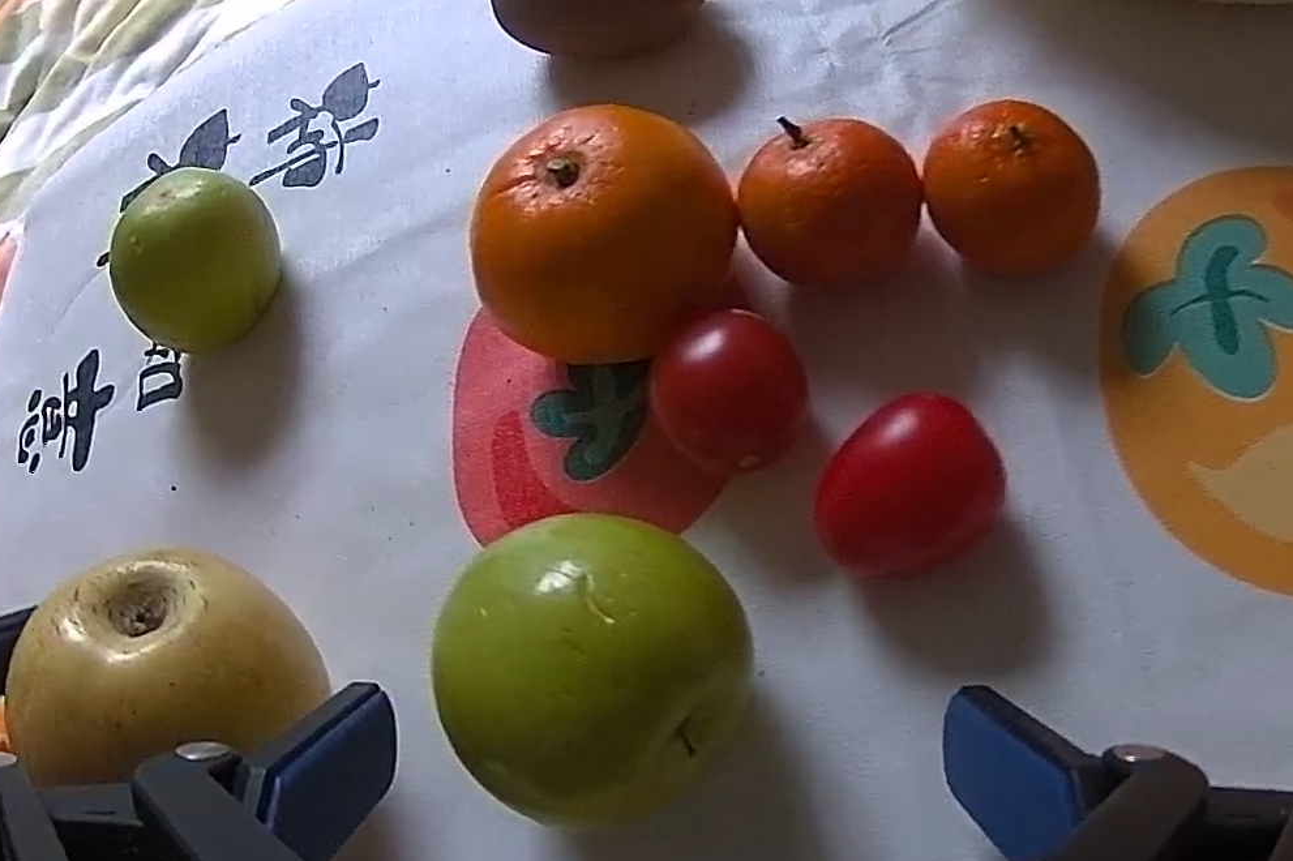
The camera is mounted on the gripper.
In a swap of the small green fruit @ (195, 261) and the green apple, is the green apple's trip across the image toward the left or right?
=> left
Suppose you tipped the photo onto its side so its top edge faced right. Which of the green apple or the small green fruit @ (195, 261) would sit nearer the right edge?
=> the small green fruit
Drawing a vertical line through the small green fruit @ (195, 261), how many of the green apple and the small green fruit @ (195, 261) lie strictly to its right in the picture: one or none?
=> one
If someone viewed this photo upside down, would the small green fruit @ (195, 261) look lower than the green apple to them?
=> yes
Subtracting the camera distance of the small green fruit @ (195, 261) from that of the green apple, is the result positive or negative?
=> negative
